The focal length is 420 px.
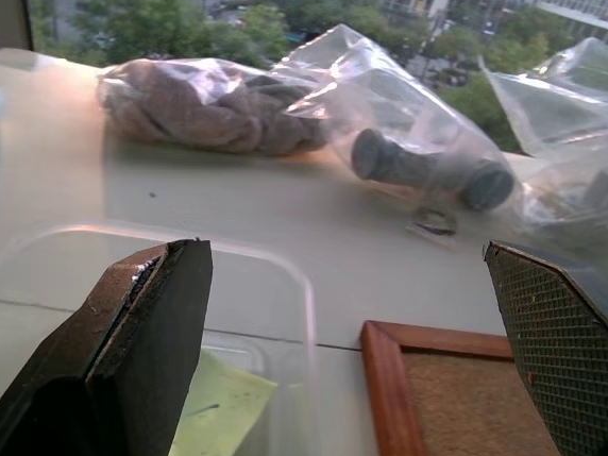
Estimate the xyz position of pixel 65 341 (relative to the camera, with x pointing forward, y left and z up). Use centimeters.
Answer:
(6.0, 3.5, -1.7)

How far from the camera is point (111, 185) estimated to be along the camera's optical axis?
0.35m

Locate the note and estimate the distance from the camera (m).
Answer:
[214, 418], 0.204 m

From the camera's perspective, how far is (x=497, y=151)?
420 millimetres

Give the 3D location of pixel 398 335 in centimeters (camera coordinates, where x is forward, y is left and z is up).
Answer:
(25.5, -5.7, -6.6)

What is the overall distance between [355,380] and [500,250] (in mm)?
176

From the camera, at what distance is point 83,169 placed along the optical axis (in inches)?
14.22

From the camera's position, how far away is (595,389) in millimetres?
64

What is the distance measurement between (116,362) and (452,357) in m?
0.24

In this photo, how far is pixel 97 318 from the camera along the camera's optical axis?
63mm

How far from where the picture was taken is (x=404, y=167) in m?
0.40

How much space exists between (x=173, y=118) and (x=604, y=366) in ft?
1.28

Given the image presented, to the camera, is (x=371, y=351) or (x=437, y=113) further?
(x=437, y=113)

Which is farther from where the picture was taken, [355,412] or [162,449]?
[355,412]

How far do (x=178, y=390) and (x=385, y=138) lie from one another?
13.66 inches

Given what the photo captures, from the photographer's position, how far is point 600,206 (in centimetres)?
37.2

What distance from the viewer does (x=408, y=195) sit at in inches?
17.40

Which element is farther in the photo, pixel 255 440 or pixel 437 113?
pixel 437 113
